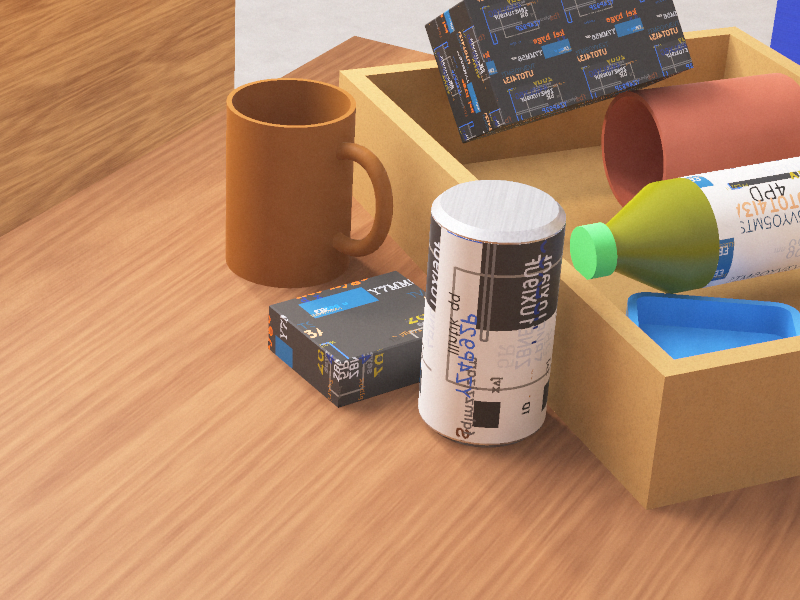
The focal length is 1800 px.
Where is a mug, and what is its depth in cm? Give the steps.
Pixel: (296, 183)
Opposite edges: (309, 80), (309, 286)
Span in pixels = 286 - 80 = 206 px
Real span ~ 12.2 cm
Distance from the camera = focal length * real span / span in pixels = 1800 * 12.2 / 206 = 106.6 cm
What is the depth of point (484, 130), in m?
1.082
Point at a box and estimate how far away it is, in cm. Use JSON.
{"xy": [353, 337], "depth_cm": 94.4}
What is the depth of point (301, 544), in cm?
83.0
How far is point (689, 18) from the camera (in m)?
4.135
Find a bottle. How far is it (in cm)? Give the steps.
Pixel: (700, 230)
Opposite edges: (680, 177), (699, 288)
Span in pixels = sqrt((699 - 680)**2 + (288 - 177)**2) = 113 px
Real span ~ 6.3 cm
Distance from the camera = focal length * real span / span in pixels = 1800 * 6.3 / 113 = 100.4 cm
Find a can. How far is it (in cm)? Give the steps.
Pixel: (490, 311)
Opposite edges: (479, 446), (501, 180)
Span in pixels = sqrt((501 - 479)**2 + (446 - 180)**2) = 267 px
Real span ~ 13.4 cm
Distance from the camera = focal length * real span / span in pixels = 1800 * 13.4 / 267 = 90.3 cm
